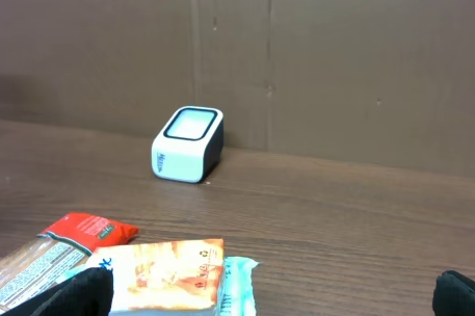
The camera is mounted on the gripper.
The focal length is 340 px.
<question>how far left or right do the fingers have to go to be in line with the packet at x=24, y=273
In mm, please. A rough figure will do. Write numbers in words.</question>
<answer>Left by two hundred twenty-nine millimetres</answer>
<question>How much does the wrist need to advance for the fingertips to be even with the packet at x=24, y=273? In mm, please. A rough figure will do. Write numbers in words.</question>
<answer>One hundred sixty-one millimetres</answer>
